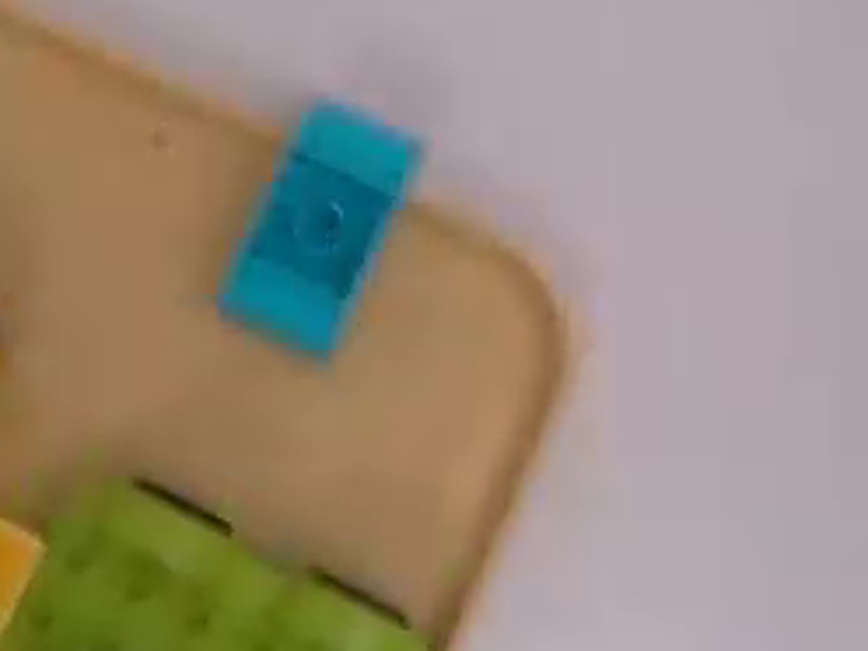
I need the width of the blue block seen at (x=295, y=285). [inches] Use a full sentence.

The estimated width of the blue block seen at (x=295, y=285) is 1.2 inches.

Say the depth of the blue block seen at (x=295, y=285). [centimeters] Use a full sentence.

From the viewpoint of this photo, the blue block seen at (x=295, y=285) is 34.2 centimeters away.

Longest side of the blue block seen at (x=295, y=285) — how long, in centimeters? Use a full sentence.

From one end to the other, the blue block seen at (x=295, y=285) is roughly 6.0 centimeters.

